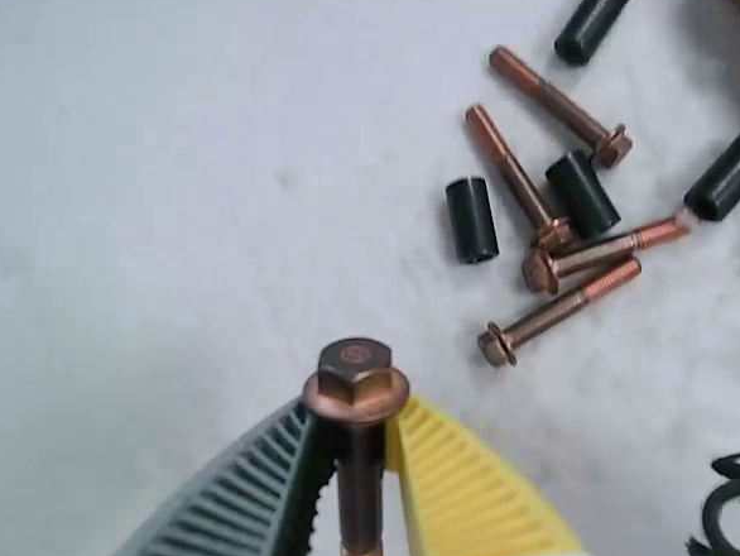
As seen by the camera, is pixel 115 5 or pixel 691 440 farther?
pixel 115 5

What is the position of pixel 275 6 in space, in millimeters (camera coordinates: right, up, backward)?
(-48, 138, -296)

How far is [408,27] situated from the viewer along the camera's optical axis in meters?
0.28

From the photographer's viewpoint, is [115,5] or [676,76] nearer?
[676,76]

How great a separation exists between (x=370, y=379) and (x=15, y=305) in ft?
0.87

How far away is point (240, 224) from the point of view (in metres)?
0.28

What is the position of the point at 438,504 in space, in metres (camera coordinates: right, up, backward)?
(0.011, -0.036, -0.091)

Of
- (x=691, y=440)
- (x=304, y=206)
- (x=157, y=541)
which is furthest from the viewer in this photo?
(x=304, y=206)

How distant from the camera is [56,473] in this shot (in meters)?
0.28

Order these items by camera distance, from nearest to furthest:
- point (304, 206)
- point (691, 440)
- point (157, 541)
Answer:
point (157, 541) < point (691, 440) < point (304, 206)

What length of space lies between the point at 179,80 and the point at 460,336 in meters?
0.20

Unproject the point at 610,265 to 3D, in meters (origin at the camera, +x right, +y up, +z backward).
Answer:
(0.101, 0.005, -0.239)

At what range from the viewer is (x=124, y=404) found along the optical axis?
275mm

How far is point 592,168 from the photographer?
239 mm

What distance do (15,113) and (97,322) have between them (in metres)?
0.13

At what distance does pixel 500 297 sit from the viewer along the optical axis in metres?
0.25

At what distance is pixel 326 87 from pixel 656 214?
165mm

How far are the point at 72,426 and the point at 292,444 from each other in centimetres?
22.2

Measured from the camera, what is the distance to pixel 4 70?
1.065 feet

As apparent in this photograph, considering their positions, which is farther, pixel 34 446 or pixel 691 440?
pixel 34 446

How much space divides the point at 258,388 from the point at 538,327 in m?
0.13

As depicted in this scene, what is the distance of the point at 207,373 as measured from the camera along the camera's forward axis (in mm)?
268

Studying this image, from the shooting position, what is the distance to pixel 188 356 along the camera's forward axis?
272 millimetres
